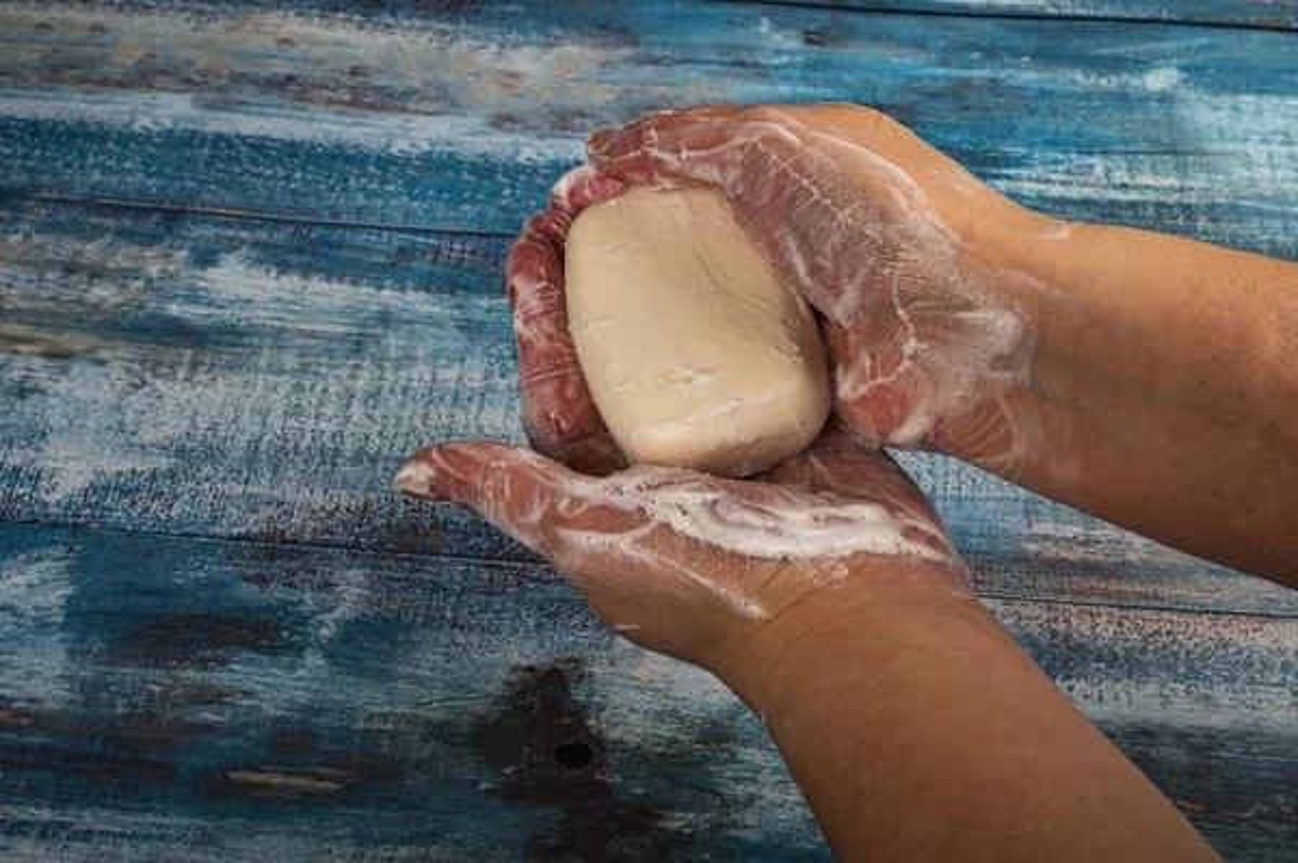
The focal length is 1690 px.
Input: Camera-to-cream colored soap bar at (x=691, y=336) range? Answer in a sentence.
Output: The cream colored soap bar at (x=691, y=336) is at a depth of 49.7 centimeters.
Input: Say which is more distant from the camera: point (x=223, y=277) or point (x=1074, y=459). Answer in a sentence.
Output: Between point (x=223, y=277) and point (x=1074, y=459), the more distant from the lens is point (x=223, y=277).
Input: Need depth of point (x=120, y=505) from the camera. Answer in a sentence.
Output: From the lens, point (x=120, y=505) is about 54.4 centimeters away.
Input: How far do you reckon the cream colored soap bar at (x=691, y=336) is from point (x=223, y=277)? Answer in a sentence.
Output: The straight-line distance between the cream colored soap bar at (x=691, y=336) and point (x=223, y=277) is 18.7 centimeters.
Input: What's the distance to point (x=230, y=128) from the camera position? Answer in a sentence.
Output: The camera is separated from point (x=230, y=128) by 62.4 centimeters.
Input: Please determine how far apart point (x=1074, y=459) and point (x=120, y=505) are. Answer in a sentence.
Output: Measured point to point, point (x=1074, y=459) and point (x=120, y=505) are 29.8 centimeters apart.
